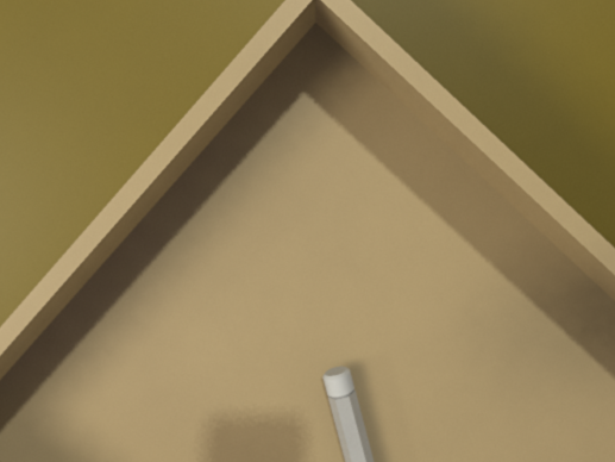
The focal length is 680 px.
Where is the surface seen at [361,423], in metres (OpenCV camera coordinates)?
(0.020, 0.070, 0.251)

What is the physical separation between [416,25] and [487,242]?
0.266ft

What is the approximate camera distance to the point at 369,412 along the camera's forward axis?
0.257m

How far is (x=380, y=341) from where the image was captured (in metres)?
0.253

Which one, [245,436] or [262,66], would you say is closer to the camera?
[262,66]

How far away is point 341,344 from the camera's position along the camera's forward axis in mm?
253

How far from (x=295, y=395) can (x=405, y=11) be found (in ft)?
0.477

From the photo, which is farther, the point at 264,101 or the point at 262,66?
the point at 264,101

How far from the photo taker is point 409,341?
25.3 cm

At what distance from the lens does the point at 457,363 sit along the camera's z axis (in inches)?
9.99

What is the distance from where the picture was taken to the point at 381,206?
0.245 metres

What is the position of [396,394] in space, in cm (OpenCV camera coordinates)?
(3.3, 6.1, 25.6)

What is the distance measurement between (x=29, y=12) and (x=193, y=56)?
61 mm

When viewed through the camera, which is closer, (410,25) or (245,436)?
(410,25)

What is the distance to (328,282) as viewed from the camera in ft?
0.819

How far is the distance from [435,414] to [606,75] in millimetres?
137

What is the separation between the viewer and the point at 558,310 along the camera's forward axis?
25.0 cm
